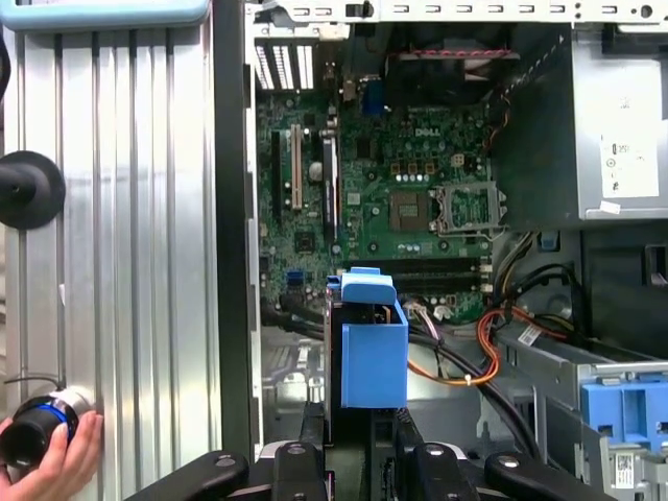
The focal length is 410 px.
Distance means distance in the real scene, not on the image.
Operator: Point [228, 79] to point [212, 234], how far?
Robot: 20 cm.
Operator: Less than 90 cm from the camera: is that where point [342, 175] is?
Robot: Yes.
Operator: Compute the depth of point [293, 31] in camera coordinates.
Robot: 32 cm.
